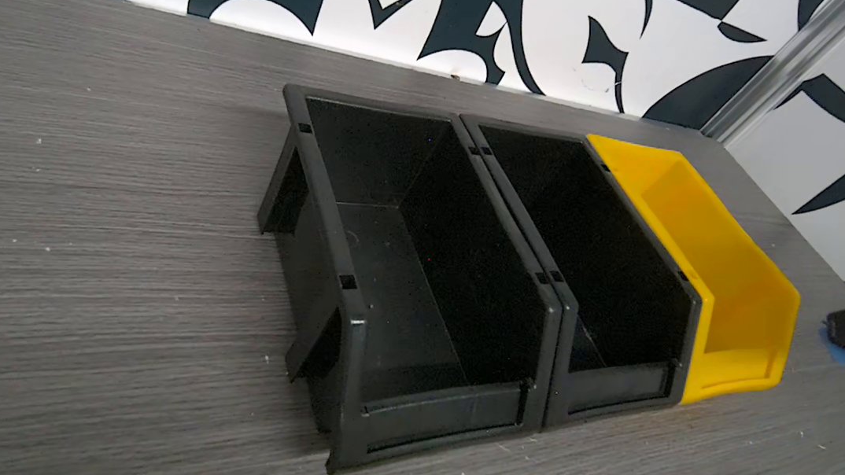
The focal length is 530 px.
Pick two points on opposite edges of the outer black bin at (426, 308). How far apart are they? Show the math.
Physical size ≈ 18.1 cm
Edges: (372, 102), (446, 443)
Apparent size = sqrt((446 - 372)^2 + (443 - 102)^2) = 349 px
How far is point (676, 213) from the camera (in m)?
0.439
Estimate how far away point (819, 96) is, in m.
0.761
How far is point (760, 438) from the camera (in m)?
0.394
